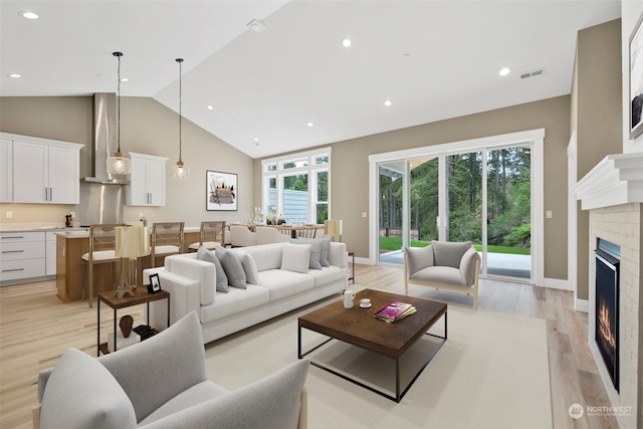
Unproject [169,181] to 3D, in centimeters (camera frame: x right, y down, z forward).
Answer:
(-379, -83, 740)

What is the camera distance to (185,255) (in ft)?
10.5

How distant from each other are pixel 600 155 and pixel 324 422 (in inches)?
159

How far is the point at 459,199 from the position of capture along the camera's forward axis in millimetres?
5578

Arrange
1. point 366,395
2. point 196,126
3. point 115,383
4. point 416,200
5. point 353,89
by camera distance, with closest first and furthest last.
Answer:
1. point 115,383
2. point 366,395
3. point 353,89
4. point 416,200
5. point 196,126

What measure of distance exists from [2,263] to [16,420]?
426cm

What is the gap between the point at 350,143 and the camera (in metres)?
7.16

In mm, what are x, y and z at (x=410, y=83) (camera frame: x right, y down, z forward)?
(1432, -2104, 4789)

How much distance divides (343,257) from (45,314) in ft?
12.1

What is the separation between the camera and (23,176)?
5.02 meters

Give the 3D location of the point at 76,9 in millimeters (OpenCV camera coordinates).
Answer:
(-2453, -2055, 2980)

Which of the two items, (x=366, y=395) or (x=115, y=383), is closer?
(x=115, y=383)

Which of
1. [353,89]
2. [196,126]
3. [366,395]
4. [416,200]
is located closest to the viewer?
[366,395]

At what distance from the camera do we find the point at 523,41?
145 inches

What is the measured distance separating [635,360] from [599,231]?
1.32 metres

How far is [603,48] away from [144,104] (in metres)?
8.08

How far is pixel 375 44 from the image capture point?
13.2 feet

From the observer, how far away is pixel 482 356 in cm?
255

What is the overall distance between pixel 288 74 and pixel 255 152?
160 inches

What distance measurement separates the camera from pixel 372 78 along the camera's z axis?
4793 mm

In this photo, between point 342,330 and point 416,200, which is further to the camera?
point 416,200

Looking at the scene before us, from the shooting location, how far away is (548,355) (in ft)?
8.44

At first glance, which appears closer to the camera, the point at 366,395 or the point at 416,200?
the point at 366,395
